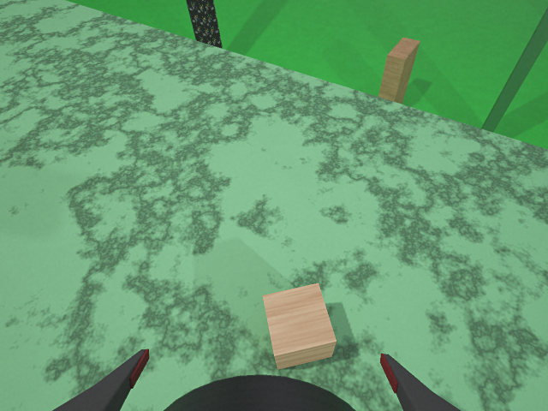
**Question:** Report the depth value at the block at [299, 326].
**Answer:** approximately 24.0cm

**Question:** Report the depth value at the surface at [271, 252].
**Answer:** approximately 33.0cm

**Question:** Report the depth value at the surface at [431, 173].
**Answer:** approximately 38.0cm

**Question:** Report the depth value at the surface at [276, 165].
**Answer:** approximately 40.4cm

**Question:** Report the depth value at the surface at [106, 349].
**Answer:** approximately 28.3cm

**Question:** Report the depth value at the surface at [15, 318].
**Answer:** approximately 30.5cm

